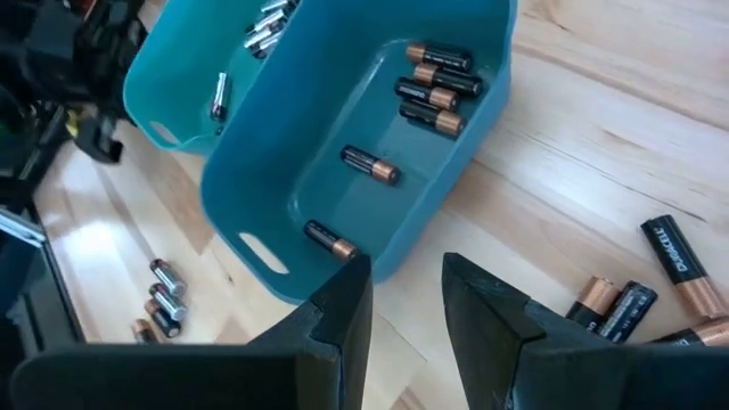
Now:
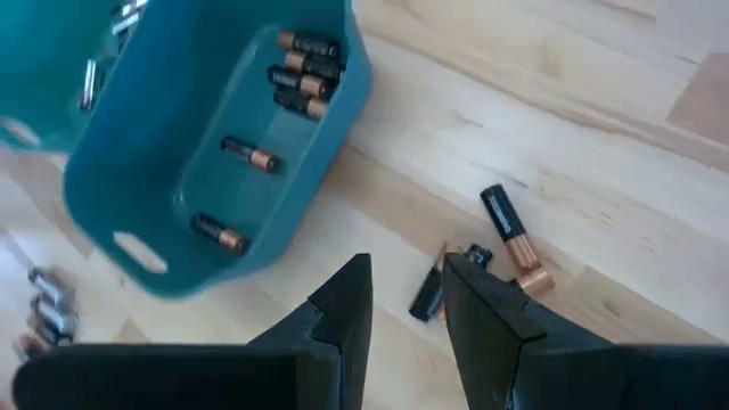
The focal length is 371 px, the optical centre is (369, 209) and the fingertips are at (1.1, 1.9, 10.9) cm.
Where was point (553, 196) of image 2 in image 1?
out of view
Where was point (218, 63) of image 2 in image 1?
[345, 74]
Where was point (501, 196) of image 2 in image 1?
[673, 229]
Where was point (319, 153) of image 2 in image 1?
[454, 167]
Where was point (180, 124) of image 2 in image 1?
[304, 132]
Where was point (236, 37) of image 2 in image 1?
[365, 49]
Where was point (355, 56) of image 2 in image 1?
[506, 68]
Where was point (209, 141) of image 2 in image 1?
[327, 150]
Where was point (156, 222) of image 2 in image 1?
[274, 226]
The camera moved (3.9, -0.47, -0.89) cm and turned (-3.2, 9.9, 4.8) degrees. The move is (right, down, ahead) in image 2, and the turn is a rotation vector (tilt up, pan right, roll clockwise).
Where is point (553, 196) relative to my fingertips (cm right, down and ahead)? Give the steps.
Match in image 1: out of view, so can't triangulate
Estimated depth ~ 20.8 cm
Right of the camera = (x - centre x) * depth / focal length = (553 - 369) * 20.8 / 371 = 10.3 cm
Down from the camera = (y - centre y) * depth / focal length = (196 - 209) * 20.8 / 371 = -0.7 cm
Offset = (right, down, depth) - fingertips = (10.3, -0.7, 20.8) - (1.1, 1.9, 10.9) = (9.2, -2.6, 9.9) cm
Is that point where the fingertips would close? no
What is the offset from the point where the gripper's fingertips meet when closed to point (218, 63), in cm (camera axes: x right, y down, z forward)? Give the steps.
Match in image 1: (345, 74)
Lens distortion: small
With the camera's turn undone = (345, 74) rotated by (3.2, -9.9, -4.8) degrees = (265, 51)
Shift in x = 265 - 218 = 47 px
Pixels from centre = 265 - 369 = -104 px
Depth = (focal length * move right - pixels from centre * move ahead) / shift = (371 * 3.9 - (-104) * (-0.89)) / 47 = (1446.9 - 92.56) / 47 = 1354.34 / 47 = 28.8 cm
Right of the camera ~ -11.9 cm
Down from the camera ~ -11.5 cm
Offset = (right, down, depth) - fingertips = (-11.9, -11.5, 28.8) - (1.1, 1.9, 10.9) = (-13.0, -13.4, 17.9) cm
Is that point where the fingertips would close? no
